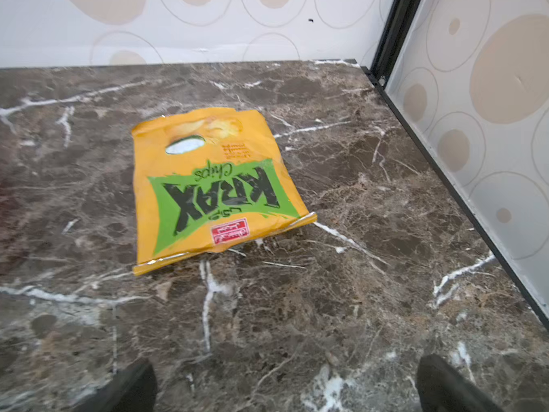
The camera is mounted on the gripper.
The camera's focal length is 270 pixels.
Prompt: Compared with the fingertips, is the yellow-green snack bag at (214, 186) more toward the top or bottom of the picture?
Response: The yellow-green snack bag at (214, 186) is nearer the top of the picture than the fingertips.

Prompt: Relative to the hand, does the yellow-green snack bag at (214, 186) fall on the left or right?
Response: Left!

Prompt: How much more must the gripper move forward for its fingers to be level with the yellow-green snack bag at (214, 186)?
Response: About 7.3in along the axis.

